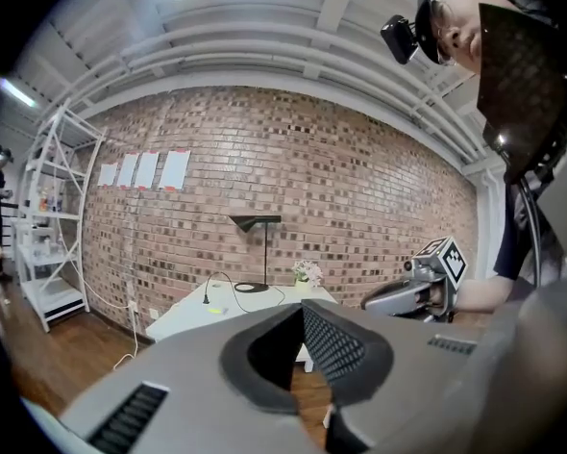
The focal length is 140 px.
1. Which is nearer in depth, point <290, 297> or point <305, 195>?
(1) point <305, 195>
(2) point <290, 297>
(2)
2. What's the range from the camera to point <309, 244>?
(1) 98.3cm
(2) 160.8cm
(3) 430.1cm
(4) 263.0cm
(1)
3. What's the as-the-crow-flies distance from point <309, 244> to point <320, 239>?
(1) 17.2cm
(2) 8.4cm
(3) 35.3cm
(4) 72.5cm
(2)
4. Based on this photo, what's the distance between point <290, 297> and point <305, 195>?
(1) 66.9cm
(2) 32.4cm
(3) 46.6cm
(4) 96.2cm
(1)
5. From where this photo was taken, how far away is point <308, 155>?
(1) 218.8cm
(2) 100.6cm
(2)
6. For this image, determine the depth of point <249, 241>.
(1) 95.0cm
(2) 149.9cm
(1)
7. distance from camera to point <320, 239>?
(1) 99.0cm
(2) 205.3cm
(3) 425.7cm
(1)
